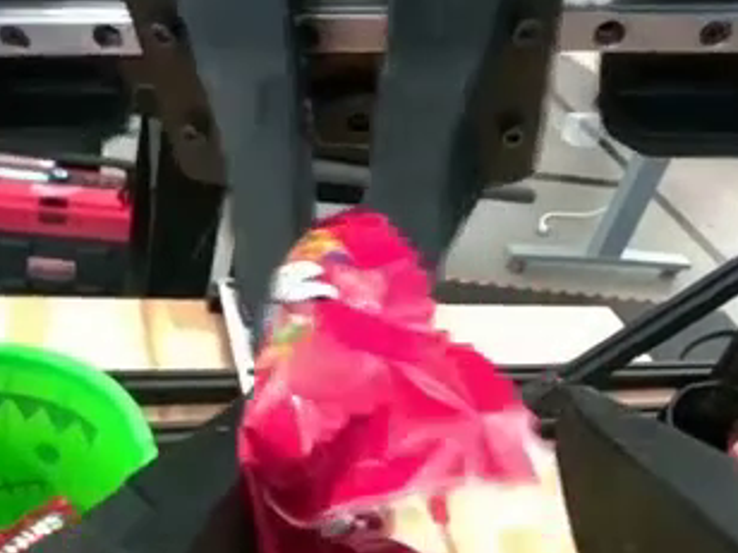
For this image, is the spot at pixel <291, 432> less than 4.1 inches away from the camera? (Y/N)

Y

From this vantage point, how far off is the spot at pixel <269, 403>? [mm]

83 millimeters

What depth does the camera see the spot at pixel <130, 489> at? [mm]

72 millimeters

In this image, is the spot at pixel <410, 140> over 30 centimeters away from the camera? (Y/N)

N

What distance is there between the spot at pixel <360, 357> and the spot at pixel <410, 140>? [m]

0.049 meters

